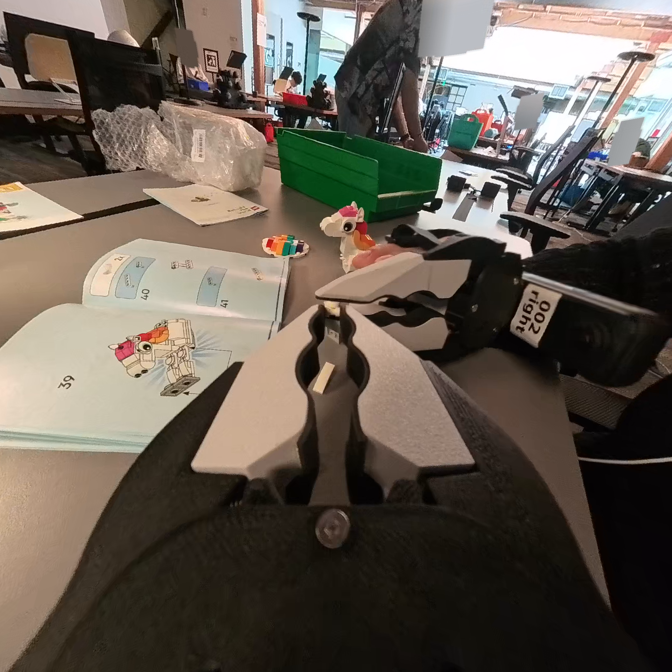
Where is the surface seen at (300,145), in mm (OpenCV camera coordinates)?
(-68, -368, 545)

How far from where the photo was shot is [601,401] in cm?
43.2

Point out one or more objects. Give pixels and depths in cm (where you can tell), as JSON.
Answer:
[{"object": "round rainbow plate", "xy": [285, 246], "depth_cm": 37.4}, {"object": "person", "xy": [382, 72], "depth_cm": 181.1}, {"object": "green bin", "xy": [356, 174], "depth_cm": 48.2}, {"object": "bubble-wrap bag", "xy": [182, 145], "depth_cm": 53.2}, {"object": "open instruction booklet", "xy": [145, 327], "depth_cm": 21.3}, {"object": "cream tile", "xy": [323, 378]}]

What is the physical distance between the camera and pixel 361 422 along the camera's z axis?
0.243ft

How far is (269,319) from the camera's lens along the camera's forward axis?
26.6 centimetres

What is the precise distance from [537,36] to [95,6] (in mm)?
7240

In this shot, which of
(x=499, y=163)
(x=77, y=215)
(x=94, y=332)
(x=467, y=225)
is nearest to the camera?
(x=94, y=332)

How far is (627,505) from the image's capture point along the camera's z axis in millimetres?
185

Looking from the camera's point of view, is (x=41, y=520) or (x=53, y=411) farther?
(x=53, y=411)

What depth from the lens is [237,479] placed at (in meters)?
0.062

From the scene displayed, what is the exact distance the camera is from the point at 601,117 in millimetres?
4218

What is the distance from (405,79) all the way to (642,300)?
7.123ft

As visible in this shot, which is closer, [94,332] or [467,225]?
[94,332]

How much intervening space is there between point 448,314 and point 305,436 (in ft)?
0.553

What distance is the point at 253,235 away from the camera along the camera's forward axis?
41.2cm

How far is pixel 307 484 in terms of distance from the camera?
0.164 m

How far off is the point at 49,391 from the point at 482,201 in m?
1.546

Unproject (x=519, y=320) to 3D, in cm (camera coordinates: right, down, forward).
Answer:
(13.9, -1.2, 21.3)
